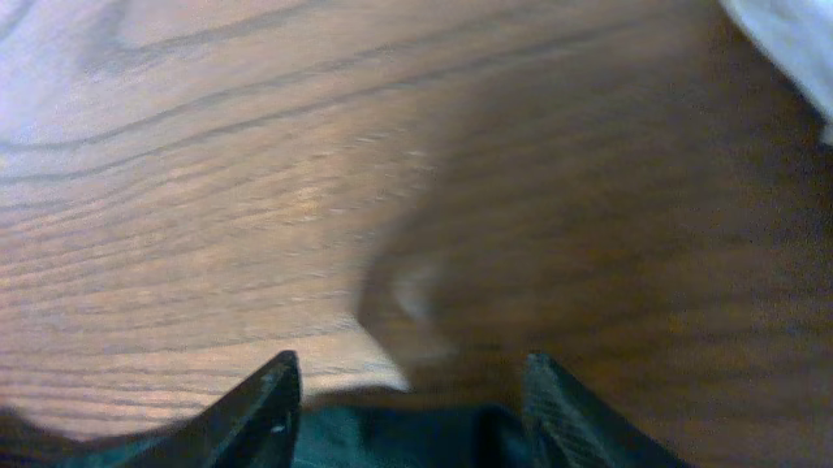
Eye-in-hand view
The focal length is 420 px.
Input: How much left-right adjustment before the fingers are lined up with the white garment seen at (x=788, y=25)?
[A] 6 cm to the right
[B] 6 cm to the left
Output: A
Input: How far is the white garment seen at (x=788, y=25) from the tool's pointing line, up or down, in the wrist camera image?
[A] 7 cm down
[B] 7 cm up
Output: B
